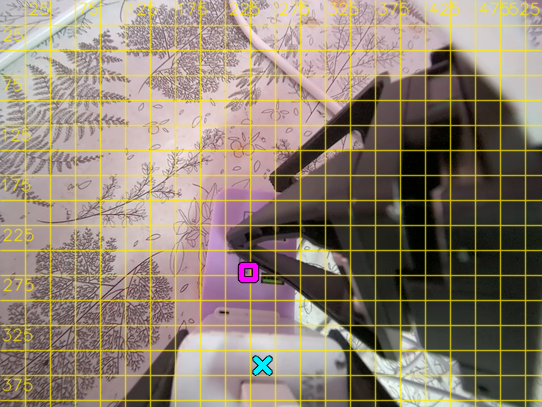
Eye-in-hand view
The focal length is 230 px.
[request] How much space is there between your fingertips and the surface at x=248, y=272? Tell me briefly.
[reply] 3.8 centimeters from the fingertips.
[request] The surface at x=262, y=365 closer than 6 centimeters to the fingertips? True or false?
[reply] true
